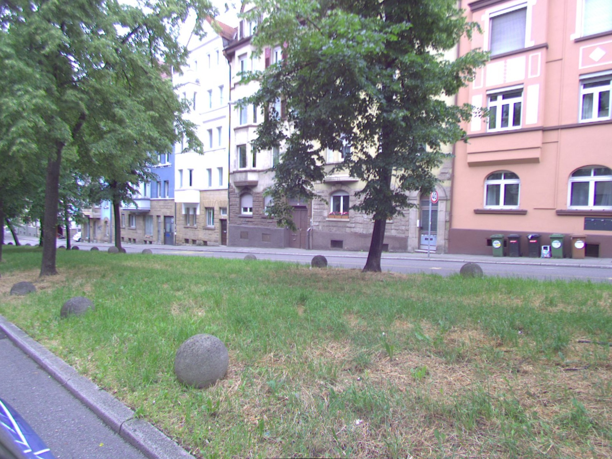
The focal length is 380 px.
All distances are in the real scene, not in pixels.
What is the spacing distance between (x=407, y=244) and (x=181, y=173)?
74.1ft

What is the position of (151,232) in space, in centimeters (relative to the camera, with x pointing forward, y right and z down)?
(4064, -1633, 29)

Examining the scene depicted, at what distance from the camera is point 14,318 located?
6.43 meters

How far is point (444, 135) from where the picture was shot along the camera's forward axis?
23.4ft

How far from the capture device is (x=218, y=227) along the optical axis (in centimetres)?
3128

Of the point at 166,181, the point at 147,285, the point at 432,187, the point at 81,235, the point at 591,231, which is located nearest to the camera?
the point at 432,187

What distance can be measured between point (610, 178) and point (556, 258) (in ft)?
11.2

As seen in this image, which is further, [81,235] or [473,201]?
[81,235]

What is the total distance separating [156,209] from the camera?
1532 inches

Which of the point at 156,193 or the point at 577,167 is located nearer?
the point at 577,167

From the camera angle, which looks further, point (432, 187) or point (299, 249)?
point (299, 249)

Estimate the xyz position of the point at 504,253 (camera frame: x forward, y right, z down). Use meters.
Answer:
(15.92, 8.35, 0.97)

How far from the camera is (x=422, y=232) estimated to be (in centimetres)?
1924

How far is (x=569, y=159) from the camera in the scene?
14646mm

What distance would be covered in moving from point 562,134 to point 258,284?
45.9 ft

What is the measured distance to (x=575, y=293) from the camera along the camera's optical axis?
19.1ft

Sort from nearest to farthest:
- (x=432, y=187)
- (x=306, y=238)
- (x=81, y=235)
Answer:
1. (x=432, y=187)
2. (x=306, y=238)
3. (x=81, y=235)

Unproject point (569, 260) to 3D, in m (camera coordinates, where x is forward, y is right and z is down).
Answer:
(13.90, 9.73, 1.10)

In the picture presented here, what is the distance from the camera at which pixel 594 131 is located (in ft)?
46.2

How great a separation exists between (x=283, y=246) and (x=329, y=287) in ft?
61.4

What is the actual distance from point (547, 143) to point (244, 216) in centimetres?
2013

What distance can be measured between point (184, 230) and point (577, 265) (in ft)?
99.1

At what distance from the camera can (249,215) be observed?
94.9ft
